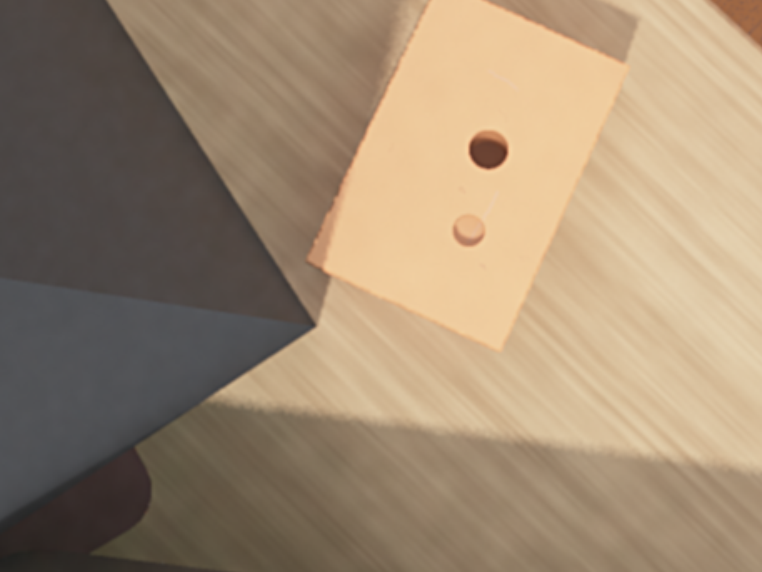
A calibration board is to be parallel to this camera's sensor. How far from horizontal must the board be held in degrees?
4
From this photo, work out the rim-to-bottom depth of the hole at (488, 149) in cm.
2.0
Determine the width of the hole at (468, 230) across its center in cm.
0.8
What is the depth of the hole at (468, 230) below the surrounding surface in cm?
0.4
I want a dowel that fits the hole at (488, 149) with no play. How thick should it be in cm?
1.0
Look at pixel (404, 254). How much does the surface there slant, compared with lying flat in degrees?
0
